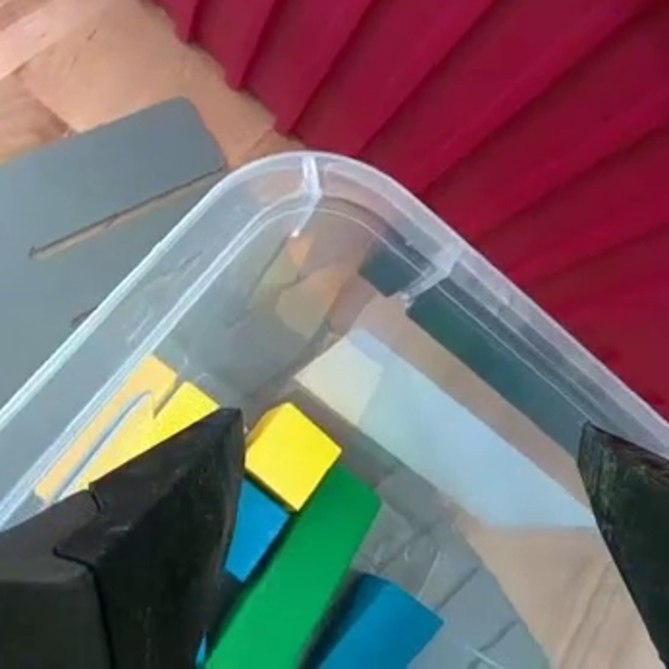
Suppose the frame gets spun around a half turn. Would the blue block @ (388,623) then be to the right or left of the green block @ (286,602)?
Left.
Would the claim 'the blue block @ (388,623) sits to the left of the green block @ (286,602) from the camera's view' be accurate?
No.
